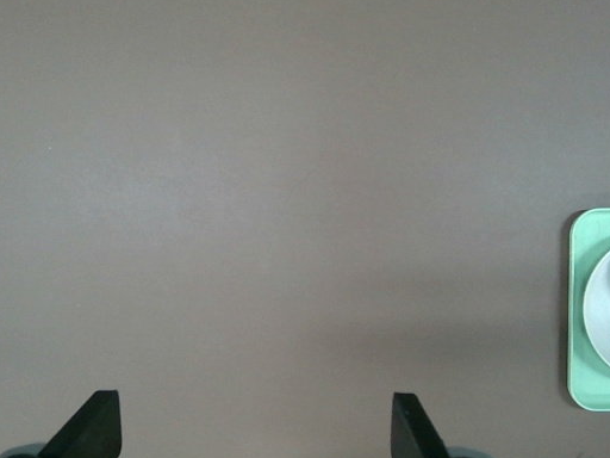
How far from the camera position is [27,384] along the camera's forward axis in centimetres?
60.1

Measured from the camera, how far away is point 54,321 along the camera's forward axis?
1.975 feet

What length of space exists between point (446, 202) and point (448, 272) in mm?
92

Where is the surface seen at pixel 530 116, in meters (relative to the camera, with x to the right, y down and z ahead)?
(0.292, -0.146, 0.615)

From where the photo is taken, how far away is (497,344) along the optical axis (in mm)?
612

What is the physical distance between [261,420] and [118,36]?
544 mm

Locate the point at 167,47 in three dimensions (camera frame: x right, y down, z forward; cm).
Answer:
(-18.1, -23.9, 60.7)

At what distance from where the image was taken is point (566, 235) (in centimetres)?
61.5

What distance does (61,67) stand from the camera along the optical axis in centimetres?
60.5

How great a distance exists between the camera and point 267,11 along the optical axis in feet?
2.000

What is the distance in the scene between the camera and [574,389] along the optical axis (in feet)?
2.007

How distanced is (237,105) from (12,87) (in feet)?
0.995

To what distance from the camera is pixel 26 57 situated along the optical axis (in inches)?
23.78

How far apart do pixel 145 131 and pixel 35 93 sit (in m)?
0.158

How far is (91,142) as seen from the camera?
605 millimetres

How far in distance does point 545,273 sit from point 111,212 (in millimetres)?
578

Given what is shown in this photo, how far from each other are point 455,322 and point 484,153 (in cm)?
22.4

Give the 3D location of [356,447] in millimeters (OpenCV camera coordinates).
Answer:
(69, 293, 607)
